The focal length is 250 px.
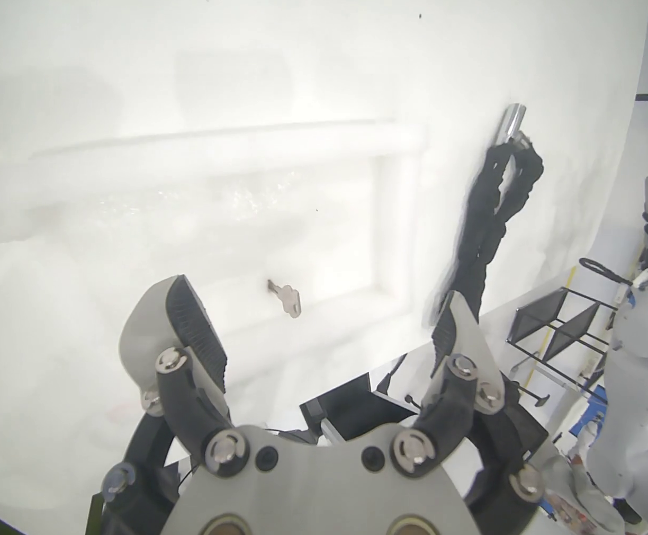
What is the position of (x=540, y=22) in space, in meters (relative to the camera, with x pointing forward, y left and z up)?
(0.247, -0.230, 0.262)

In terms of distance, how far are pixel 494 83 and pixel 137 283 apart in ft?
1.189

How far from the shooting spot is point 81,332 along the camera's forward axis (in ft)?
0.507

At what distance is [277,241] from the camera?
7.57 inches

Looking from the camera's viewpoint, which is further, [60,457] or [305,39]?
[60,457]

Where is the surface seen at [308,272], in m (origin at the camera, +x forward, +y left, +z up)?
(0.215, 0.013, -0.004)

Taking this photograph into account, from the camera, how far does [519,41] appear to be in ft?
0.798

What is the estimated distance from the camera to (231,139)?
13.7 centimetres

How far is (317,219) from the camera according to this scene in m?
0.200

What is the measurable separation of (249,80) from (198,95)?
0.033 metres

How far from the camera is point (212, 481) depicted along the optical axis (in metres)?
0.052

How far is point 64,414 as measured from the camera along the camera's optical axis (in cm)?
17.7

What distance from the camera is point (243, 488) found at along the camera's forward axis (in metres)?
0.051

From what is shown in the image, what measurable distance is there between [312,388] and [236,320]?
150 millimetres

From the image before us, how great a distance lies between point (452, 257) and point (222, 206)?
27.2 cm

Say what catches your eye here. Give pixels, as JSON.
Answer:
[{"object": "key", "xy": [285, 299]}]

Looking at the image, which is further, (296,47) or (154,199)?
(296,47)

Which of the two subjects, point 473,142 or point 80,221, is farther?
point 473,142
